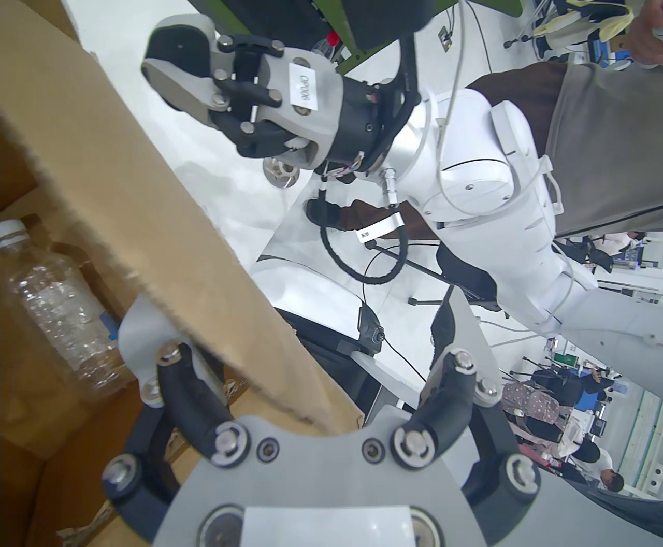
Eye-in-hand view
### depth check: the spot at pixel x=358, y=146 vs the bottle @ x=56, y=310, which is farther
the bottle @ x=56, y=310

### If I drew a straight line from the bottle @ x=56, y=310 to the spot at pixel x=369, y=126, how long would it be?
about 331 millimeters

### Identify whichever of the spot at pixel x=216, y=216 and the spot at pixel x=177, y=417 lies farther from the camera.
the spot at pixel x=216, y=216

